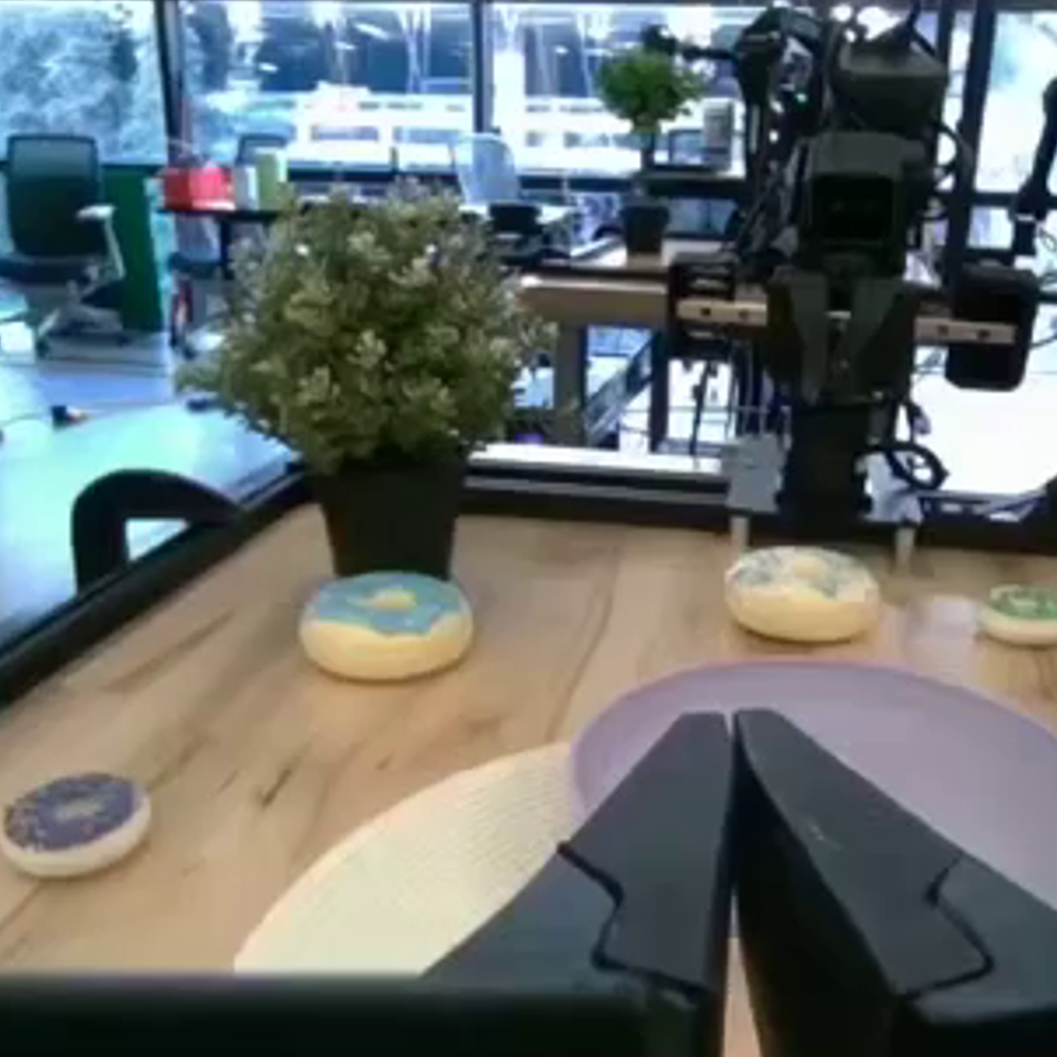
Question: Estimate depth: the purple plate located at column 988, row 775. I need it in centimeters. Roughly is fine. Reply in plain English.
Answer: The camera is separated from the purple plate located at column 988, row 775 by 45 centimeters.

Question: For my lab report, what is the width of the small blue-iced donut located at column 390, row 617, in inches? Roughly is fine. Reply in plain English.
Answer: Width-wise, the small blue-iced donut located at column 390, row 617 comes in at 3 inches.

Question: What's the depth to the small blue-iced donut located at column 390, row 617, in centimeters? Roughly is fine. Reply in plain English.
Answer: In camera coordinates, the small blue-iced donut located at column 390, row 617 has a depth of 54 centimeters.

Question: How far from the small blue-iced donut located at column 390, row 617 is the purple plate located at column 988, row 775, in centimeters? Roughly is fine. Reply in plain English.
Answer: Measured point to point, the purple plate located at column 988, row 775 and the small blue-iced donut located at column 390, row 617 are 28 centimeters apart.

